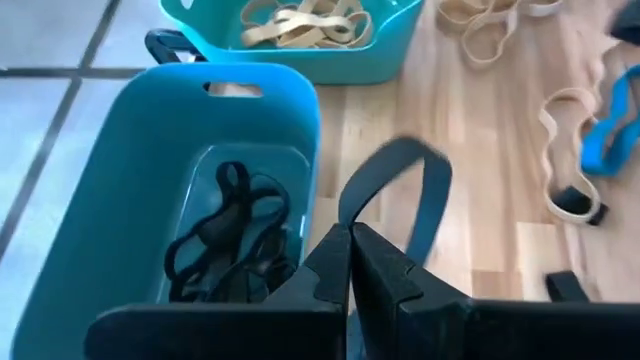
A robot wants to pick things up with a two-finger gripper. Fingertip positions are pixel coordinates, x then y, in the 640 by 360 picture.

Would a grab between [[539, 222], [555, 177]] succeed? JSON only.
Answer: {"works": true}

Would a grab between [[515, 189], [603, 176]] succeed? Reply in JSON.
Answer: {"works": false, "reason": "slips"}

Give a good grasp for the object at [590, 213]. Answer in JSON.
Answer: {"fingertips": [[568, 183], [588, 233]]}

